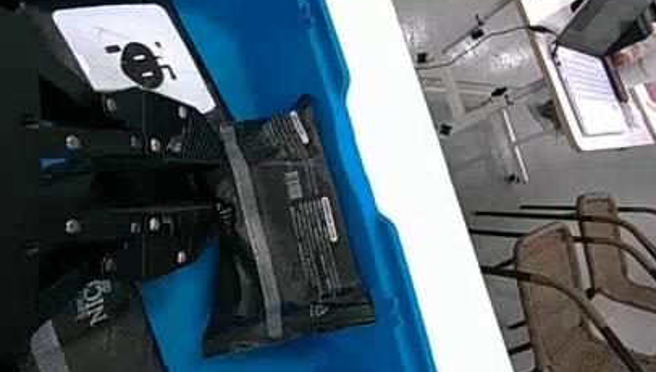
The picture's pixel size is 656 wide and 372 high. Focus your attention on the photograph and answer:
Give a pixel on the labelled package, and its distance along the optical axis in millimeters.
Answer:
(141,59), 190 millimeters

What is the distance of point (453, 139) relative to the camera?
5.835ft

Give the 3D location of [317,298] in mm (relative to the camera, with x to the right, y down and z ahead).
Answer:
(-5, 58, 180)

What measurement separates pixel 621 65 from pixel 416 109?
115.4 centimetres

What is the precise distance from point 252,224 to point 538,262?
1.157 metres

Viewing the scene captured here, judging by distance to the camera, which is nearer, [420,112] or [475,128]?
[420,112]

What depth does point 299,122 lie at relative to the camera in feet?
0.641

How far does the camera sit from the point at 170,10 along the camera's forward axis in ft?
0.685

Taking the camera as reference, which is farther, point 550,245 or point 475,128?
point 475,128

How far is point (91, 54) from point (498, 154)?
7.000 feet

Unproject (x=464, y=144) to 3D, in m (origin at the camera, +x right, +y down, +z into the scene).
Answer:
(0.716, -0.216, 1.822)

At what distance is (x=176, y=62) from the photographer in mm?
202

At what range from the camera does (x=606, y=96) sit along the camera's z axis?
3.239 ft

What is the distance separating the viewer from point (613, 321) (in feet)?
7.667

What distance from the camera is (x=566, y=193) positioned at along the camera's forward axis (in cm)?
239.1

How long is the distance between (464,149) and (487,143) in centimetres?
24.8

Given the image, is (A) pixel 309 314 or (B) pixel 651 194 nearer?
(A) pixel 309 314

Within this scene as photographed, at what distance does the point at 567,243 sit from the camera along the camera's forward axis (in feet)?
3.975
